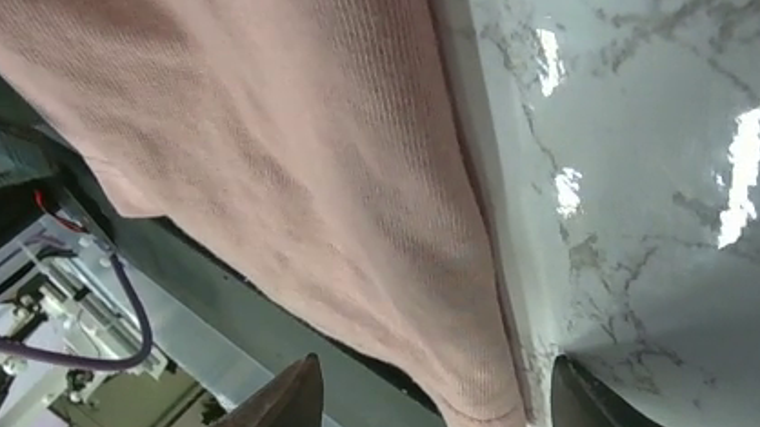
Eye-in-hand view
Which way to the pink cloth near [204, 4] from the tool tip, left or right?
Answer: For the pink cloth, it's left.
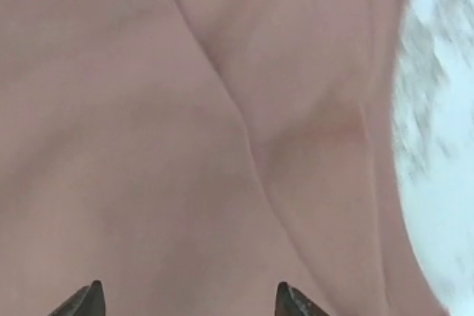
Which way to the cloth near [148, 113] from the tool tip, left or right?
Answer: For the cloth, it's left.
